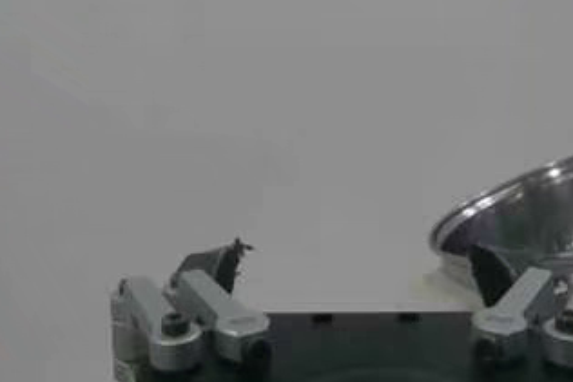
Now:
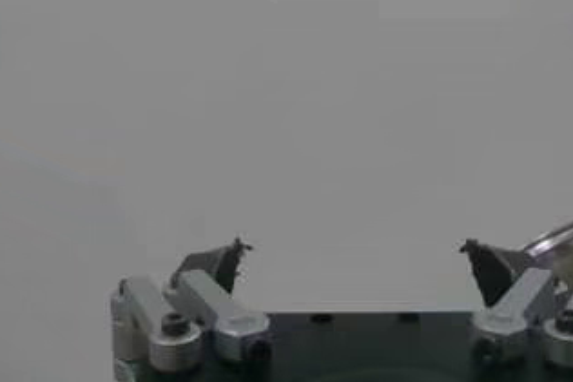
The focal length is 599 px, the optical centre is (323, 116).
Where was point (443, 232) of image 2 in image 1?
[389, 196]
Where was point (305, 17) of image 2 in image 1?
out of view
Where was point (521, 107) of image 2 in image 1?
[465, 72]
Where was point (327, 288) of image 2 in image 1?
[275, 255]
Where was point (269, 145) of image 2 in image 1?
[214, 112]
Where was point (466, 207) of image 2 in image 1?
[412, 171]
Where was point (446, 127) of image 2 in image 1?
[392, 93]
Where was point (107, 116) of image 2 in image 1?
[44, 84]
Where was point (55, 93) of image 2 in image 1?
out of view
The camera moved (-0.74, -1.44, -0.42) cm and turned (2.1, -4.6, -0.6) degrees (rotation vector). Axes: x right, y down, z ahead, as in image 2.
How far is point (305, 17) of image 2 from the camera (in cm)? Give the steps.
In image 1: out of view, so can't triangulate
Depth ≈ 71.5 cm
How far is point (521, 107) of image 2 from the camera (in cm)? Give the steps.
In image 1: (465, 72)
Lens distortion: small
With the camera's turn undone = (465, 72) rotated by (-2.1, 4.6, 0.6) degrees = (517, 95)
Disparity in y = 95 − 107 = -12 px
Pixels from centre = 95 − 116 = -21 px
Depth = (focal length × move down − pixels from centre × move ahead) / disparity = (599 × (-1.44) − (-21) × (-0.42)) / (-12) = (-862.56 − 8.82) / (-12) = -871.38 / (-12) = 72.6 cm
